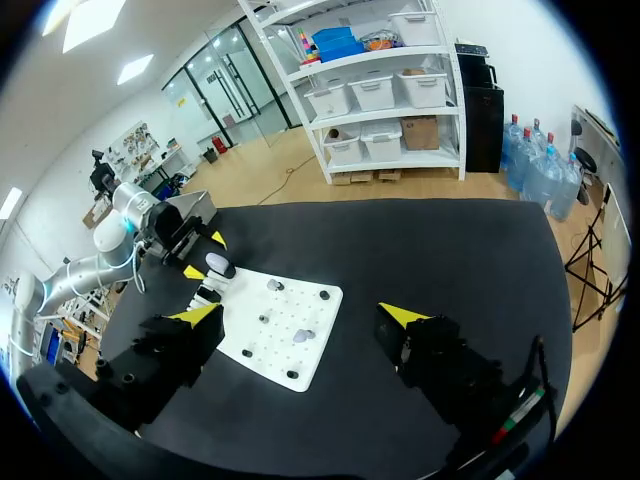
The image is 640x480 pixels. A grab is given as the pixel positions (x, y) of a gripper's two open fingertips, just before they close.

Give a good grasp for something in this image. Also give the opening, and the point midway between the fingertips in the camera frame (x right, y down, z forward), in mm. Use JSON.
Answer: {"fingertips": [[217, 279], [228, 258]], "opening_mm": 49, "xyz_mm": [-161, 68, 379]}

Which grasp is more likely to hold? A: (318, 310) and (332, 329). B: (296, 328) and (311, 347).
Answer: B

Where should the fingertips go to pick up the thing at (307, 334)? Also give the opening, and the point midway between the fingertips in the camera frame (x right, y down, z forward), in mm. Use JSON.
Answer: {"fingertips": [[299, 326], [309, 347]], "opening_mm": 34, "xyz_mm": [-3, 138, 257]}

